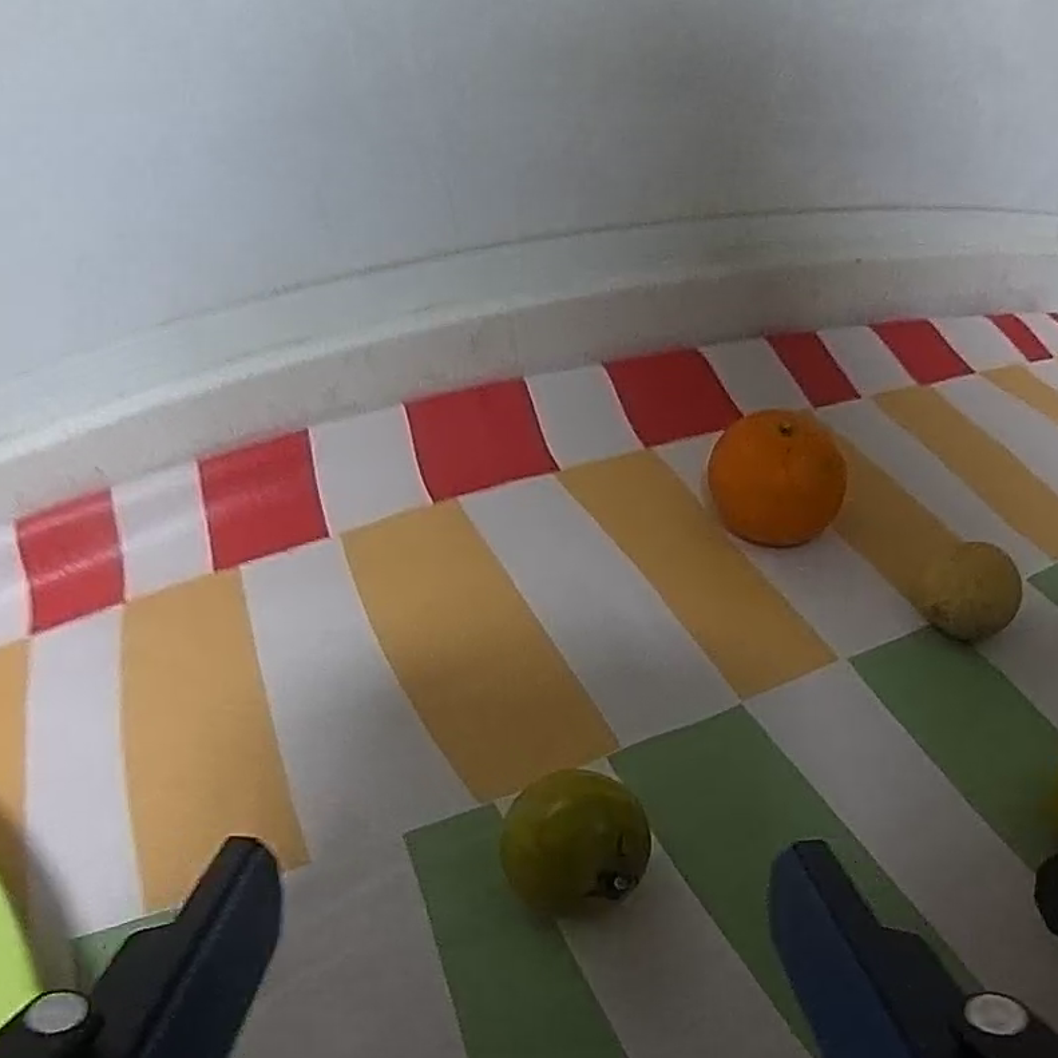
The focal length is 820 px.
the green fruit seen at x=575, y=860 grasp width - 2.8 centimeters
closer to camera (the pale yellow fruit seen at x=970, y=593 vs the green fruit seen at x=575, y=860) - The green fruit
